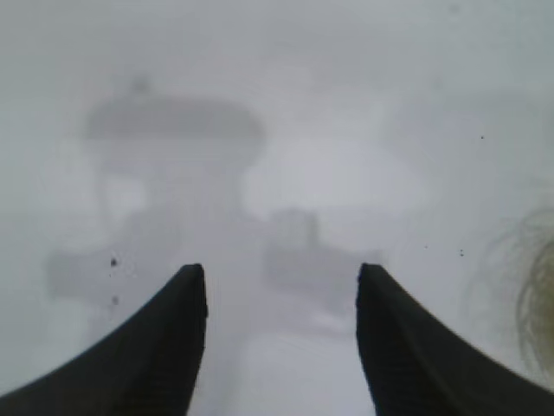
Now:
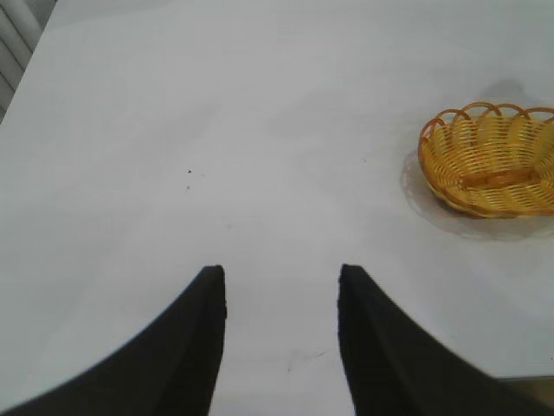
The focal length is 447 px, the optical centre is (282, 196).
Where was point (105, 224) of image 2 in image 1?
[56, 276]
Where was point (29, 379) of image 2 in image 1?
out of view
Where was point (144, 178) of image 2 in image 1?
[104, 197]
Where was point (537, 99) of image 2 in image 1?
out of view
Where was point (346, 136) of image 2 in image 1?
[401, 132]
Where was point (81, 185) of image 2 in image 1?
[16, 208]
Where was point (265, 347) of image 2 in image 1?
out of view
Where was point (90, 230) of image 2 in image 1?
[37, 285]
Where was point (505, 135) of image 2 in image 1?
out of view
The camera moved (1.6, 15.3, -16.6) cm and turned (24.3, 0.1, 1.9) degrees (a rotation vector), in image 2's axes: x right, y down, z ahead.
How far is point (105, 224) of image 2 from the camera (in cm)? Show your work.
Match in image 1: (56, 276)
Lens distortion: small
Corrected for the turn = (56, 276) rotated by (-24.3, -0.1, -1.9) degrees = (17, 513)
Disparity in y = 513 - 224 = 289 px
Pixels from centre = 513 - 196 = 317 px
Depth = (focal length * move down - pixels from centre * move ahead) / disparity = (447 * 15.3 - 317 * (-16.6)) / 289 = (6839.1 - (-5262.2)) / 289 = 12101.3 / 289 = 41.9 cm
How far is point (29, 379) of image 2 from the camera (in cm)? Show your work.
Match in image 1: out of view, so can't triangulate
Depth: about 34.1 cm
